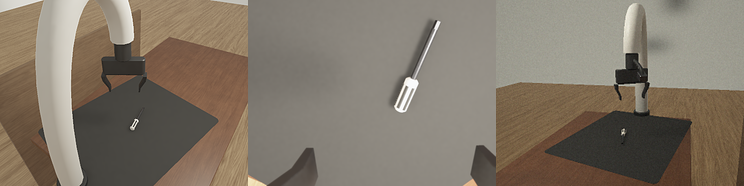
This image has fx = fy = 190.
The z-distance from the camera to the screwdriver located at (412, 81) is 24.6 cm.
The camera is separated from the surface at (259, 36) by 24.3 cm.
The estimated depth of the surface at (448, 32) from the camera is 24.0 cm.
The distance of the screwdriver located at (412, 81) from the surface at (405, 140) is about 10.6 cm.
From the viewpoint of this photo, the surface at (251, 35) is 24.3 cm away.
Ranking the surface at (288, 79) and the surface at (409, 164) by depth, the farther comes out as the surface at (409, 164).
The photo places the surface at (405, 140) at a depth of 29.9 cm.
